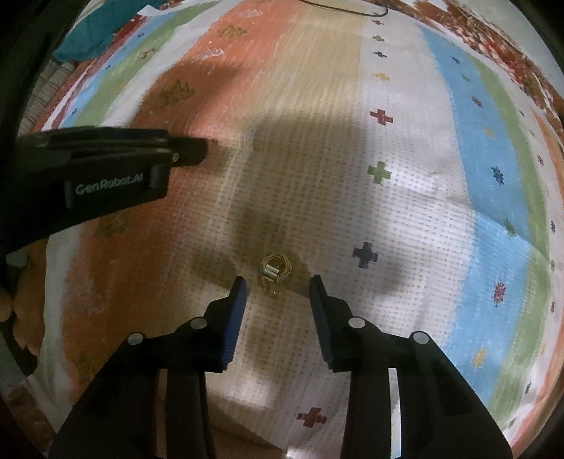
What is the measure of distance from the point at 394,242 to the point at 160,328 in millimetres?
164

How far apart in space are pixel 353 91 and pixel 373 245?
0.13m

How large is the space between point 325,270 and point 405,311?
2.34 inches

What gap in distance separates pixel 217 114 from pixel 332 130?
9.2cm

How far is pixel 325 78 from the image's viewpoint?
15.7 centimetres

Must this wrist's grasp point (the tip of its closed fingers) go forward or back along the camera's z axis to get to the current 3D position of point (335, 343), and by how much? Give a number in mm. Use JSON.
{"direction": "back", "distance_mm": 61}

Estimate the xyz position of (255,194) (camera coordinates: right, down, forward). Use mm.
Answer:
(-16, -24, 137)

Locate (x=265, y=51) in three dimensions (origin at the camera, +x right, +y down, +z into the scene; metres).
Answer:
(-0.016, -0.189, 0.171)

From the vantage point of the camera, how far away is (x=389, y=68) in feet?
0.52

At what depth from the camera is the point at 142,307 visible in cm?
12.3

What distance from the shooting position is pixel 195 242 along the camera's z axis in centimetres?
13.3

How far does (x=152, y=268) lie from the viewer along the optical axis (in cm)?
12.9

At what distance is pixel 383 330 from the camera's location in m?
0.11

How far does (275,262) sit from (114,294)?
4.98 inches

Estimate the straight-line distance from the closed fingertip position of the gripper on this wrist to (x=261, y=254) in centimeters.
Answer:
2.6

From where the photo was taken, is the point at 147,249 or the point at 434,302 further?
the point at 147,249

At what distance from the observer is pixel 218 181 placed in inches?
5.54

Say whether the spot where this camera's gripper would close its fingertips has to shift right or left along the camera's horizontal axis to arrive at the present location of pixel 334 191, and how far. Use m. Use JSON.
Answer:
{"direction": "right", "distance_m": 0.033}

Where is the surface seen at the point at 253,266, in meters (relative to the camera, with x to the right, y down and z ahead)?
(-0.016, 0.021, 0.128)

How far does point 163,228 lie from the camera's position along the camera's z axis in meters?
0.14

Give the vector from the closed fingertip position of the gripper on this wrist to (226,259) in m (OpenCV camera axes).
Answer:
(-0.035, -0.019, 0.001)

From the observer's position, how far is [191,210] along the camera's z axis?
0.14 meters
